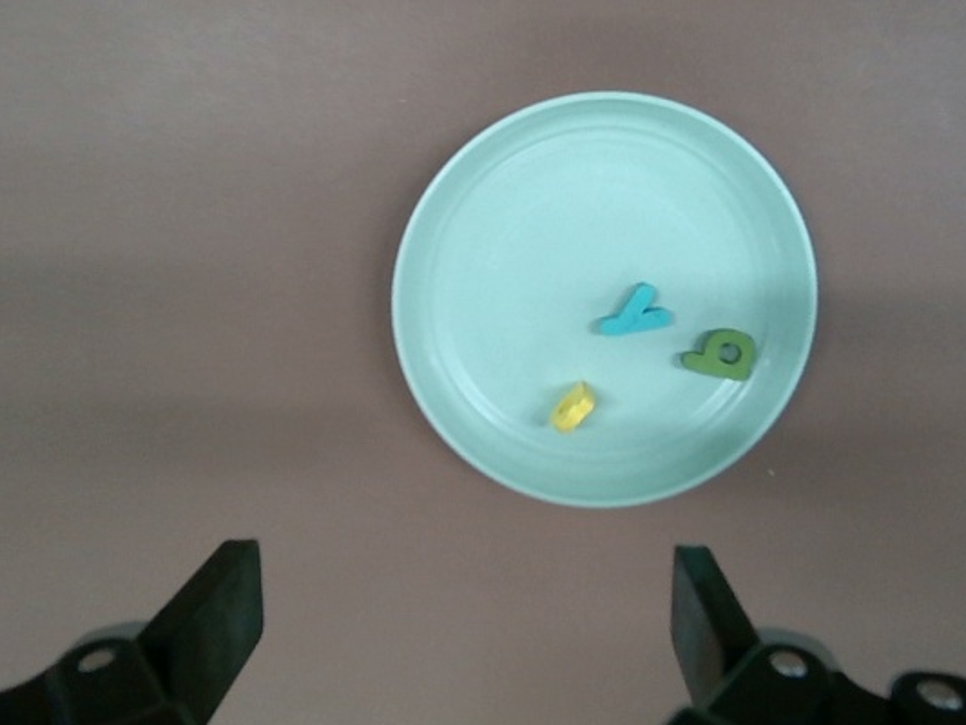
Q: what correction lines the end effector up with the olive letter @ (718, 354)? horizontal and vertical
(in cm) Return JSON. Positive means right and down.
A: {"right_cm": 11.1, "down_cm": -1.4}
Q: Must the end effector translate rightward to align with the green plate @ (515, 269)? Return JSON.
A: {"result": true}
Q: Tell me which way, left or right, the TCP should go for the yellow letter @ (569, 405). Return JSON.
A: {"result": "right"}
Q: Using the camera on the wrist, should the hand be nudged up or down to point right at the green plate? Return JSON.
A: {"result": "up"}
